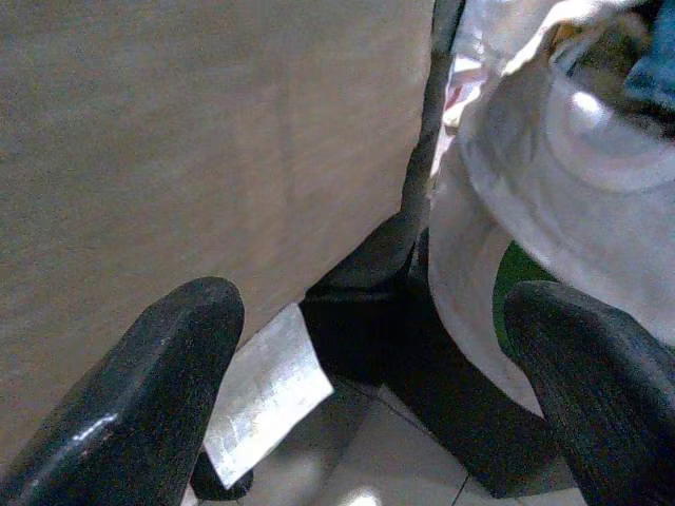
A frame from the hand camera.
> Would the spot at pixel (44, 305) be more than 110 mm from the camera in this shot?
yes
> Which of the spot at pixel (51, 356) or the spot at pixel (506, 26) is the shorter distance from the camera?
spot at pixel (51, 356)
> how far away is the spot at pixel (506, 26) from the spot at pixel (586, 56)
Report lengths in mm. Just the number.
63
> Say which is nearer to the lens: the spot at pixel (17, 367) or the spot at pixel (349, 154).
spot at pixel (17, 367)
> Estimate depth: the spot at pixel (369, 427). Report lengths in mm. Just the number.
785
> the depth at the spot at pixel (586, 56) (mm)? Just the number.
271
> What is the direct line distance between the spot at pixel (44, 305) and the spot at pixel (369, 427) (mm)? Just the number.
726
